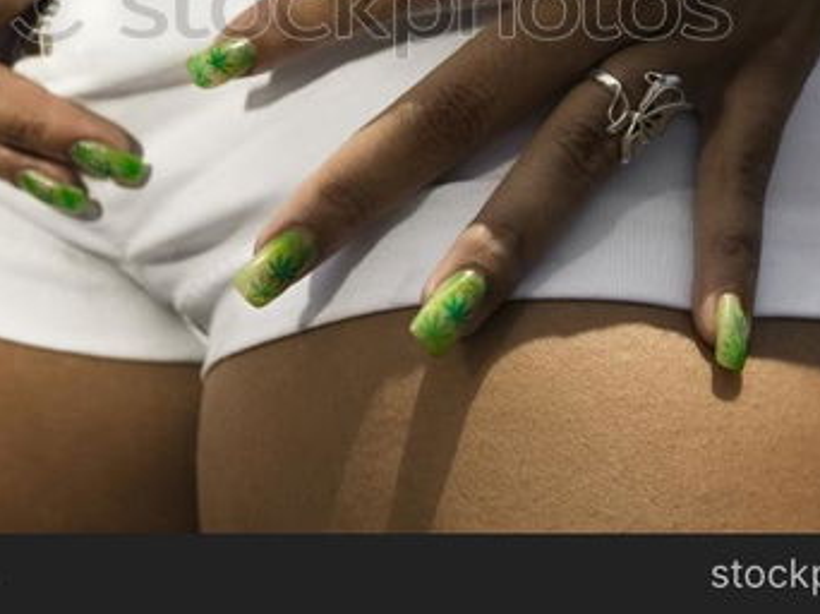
### Need to know how much deeper the surface at (x=51, y=137) is than the surface at (x=509, y=209).
8.6 cm.

### From where this photo was taken, how far away is the silver ring near (x=641, y=111)?
54.6 cm.

### What's the spatial distance between the silver ring near (x=641, y=111) and the white shorts near (x=262, y=135)?
10.6 cm.

